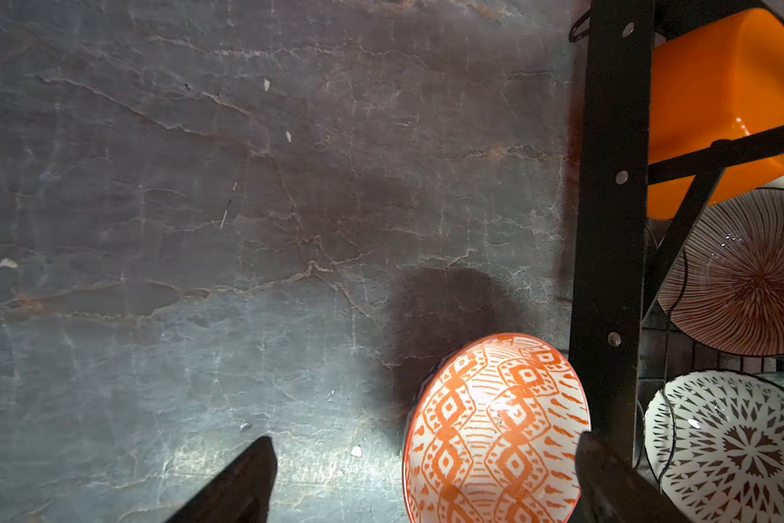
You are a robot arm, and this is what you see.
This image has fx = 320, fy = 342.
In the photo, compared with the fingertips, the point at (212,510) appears lower.
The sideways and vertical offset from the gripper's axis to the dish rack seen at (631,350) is 0.118 m right and 0.032 m down.
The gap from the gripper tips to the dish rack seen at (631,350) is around 0.146 m.
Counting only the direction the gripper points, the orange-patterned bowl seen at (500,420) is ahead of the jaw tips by 0.087 m.
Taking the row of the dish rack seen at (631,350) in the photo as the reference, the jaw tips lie below it.
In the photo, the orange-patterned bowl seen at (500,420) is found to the right of the gripper.
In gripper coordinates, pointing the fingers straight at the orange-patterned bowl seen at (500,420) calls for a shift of 0.050 m right and 0.094 m down.
